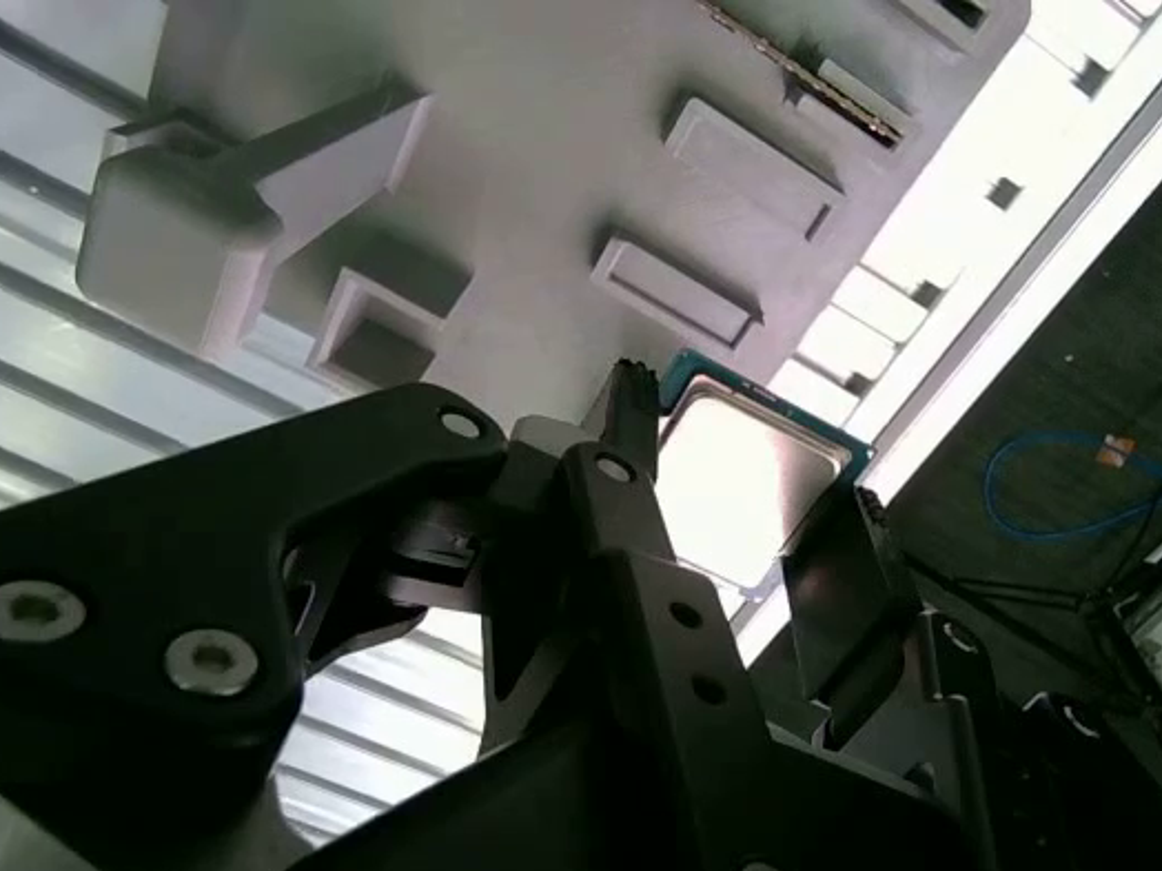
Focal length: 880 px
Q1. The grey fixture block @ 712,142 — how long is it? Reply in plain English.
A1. It's 0.055 metres long.

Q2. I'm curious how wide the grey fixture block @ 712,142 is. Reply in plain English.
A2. I'd estimate 0.017 metres.

